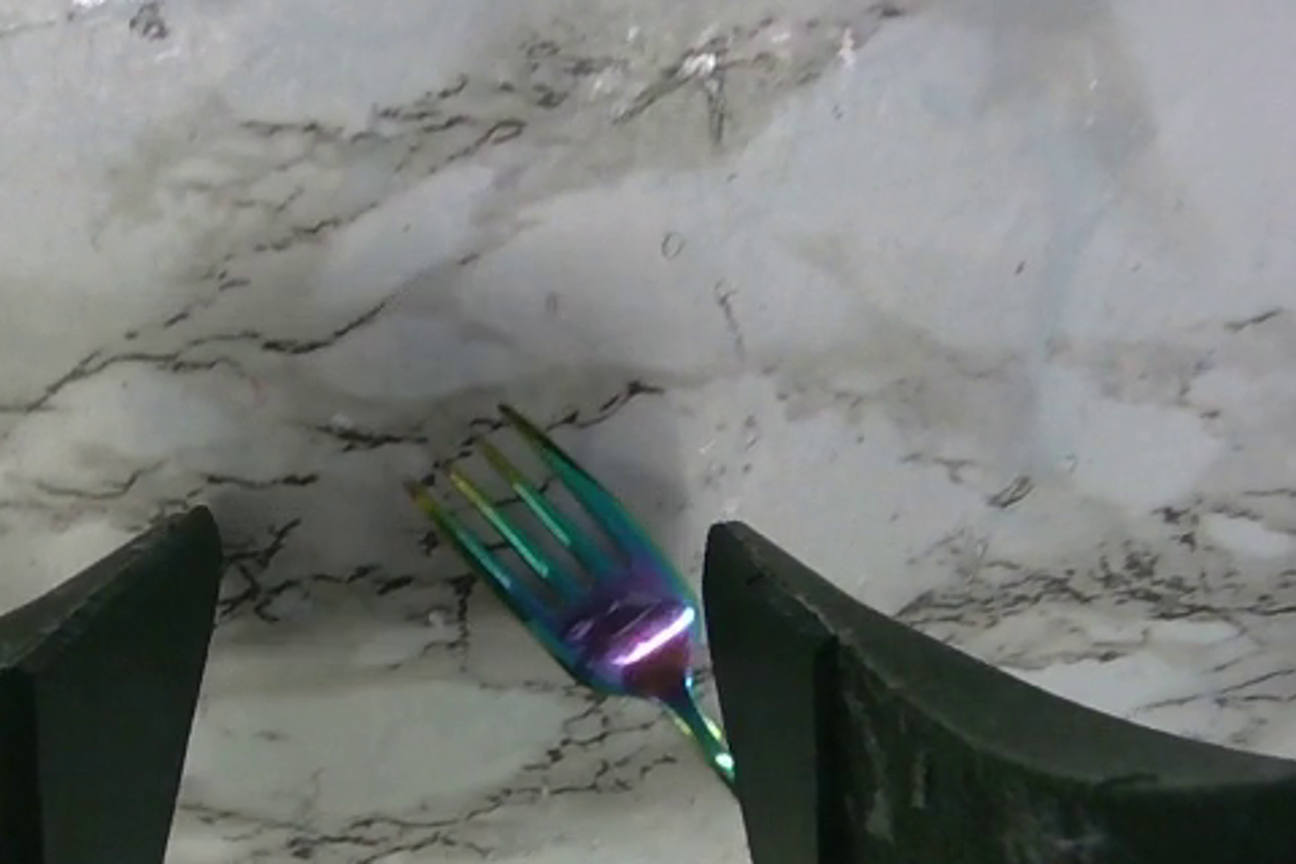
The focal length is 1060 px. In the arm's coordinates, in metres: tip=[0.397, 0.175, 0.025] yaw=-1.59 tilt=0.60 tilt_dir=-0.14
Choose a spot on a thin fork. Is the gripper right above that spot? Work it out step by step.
Thin fork: at (600, 595)
Where the gripper would land: (453, 524)
Error right in the image ≈ 0.022 m
Error up in the image ≈ -0.012 m
Image right, in the arm's axes = (cos(yaw), sin(yaw)) = (cos(-1.59), sin(-1.59)) = (-0.019, -1.000)
Image up, in the arm's axes = (-sin(yaw), cos(yaw)) = (1.000, -0.019)
Move = error right · image right + error up · image up = 0.022 · (-0.019, -1.000) + (-0.012) · (1.000, -0.019) = (-0.012, -0.022) m
Goal = tip + move = (0.397, 0.175) + (-0.012, -0.022) = (0.385, 0.153) m
Length of the move = √((-0.012)² + (-0.022)²) = 0.025 m
Lined up (within 0.02 m)? 0.025 ≥ 0.02, so no
